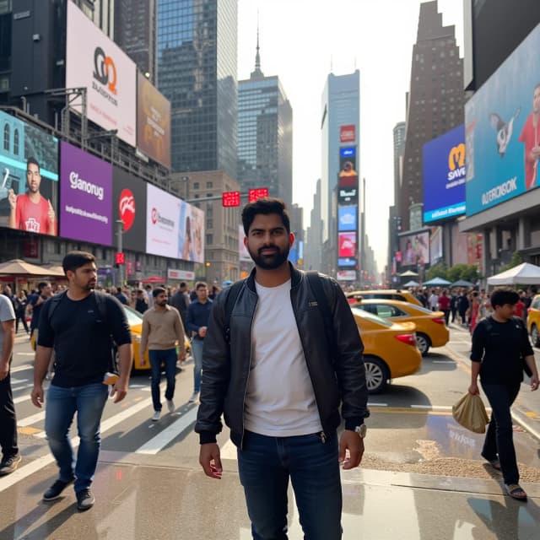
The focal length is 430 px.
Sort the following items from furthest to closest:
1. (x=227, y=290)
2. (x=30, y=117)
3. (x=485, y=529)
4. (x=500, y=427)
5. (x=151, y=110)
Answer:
(x=151, y=110) > (x=30, y=117) > (x=500, y=427) > (x=485, y=529) > (x=227, y=290)

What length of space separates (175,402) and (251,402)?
5.21 meters

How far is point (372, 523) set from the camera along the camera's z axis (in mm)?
3227

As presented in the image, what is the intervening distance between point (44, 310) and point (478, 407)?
416 centimetres

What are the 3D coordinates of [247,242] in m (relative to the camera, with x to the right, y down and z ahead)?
(-0.12, -0.14, 2.24)

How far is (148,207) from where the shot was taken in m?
49.2

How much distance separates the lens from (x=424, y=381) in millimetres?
8531

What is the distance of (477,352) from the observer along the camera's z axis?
160 inches

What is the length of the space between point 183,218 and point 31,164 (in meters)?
30.7

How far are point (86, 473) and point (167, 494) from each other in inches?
27.2

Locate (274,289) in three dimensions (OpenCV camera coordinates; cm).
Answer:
(2, 10, 216)

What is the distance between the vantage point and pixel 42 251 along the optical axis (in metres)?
33.9

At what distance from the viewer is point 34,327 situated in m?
11.3

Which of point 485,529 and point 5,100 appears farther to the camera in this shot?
point 5,100

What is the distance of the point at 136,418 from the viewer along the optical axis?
6125 millimetres

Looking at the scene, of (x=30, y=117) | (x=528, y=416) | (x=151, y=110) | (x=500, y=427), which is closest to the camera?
(x=500, y=427)

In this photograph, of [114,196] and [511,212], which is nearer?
[511,212]

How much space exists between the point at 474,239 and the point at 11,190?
59.2 meters

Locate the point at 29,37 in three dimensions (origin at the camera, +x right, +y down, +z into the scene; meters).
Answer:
(-21.37, -20.62, 38.38)

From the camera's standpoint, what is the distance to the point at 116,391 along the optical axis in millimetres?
3703

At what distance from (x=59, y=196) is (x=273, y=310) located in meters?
35.4

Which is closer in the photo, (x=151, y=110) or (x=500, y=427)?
(x=500, y=427)

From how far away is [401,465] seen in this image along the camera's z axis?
4379 millimetres
